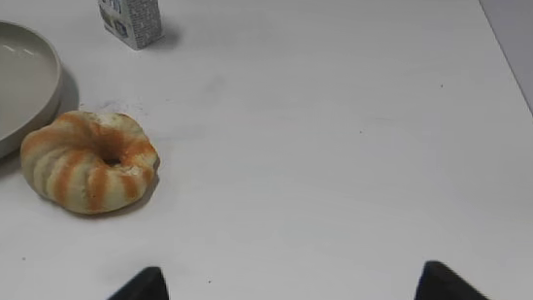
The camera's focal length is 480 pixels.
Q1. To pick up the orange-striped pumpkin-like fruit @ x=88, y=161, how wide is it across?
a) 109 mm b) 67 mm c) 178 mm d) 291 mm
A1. a)

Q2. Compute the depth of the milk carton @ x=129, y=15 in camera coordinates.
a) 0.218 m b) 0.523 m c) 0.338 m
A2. b)

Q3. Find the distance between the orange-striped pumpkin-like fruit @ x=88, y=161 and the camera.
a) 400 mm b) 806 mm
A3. a)

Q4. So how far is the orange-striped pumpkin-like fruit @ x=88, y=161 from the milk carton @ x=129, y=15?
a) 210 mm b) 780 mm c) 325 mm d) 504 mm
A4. a)

